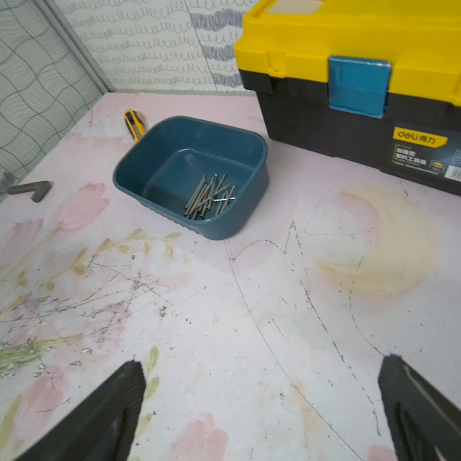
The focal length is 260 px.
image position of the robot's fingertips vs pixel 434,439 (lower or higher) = higher
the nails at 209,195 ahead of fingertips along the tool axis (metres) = 0.34
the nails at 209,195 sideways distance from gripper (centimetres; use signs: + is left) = +9
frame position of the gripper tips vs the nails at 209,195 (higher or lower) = lower
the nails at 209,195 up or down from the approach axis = down
